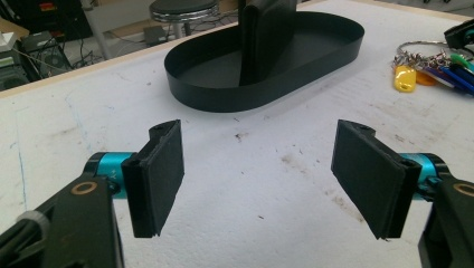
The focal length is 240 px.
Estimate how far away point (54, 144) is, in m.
0.23
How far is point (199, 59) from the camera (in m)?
0.35
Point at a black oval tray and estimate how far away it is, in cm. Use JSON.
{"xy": [202, 64], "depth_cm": 34.1}
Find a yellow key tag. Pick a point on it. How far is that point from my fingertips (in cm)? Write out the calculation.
Where the fingertips would meet: pixel (259, 147), depth ~ 11.2 cm
Yellow key tag: pixel (405, 73), depth ~ 28.2 cm
Forward = object depth - fingertip depth = 28.2 - 11.2 = 17.0 cm
Right of the fingertips ~ 18.8 cm
Down from the fingertips ~ -7.7 cm
Straight-line distance = sqrt(forward**2 + right**2 + down**2) = sqrt(17.0**2 + 18.8**2 + (-7.7)**2) = 26.5 cm
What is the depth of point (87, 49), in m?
1.97
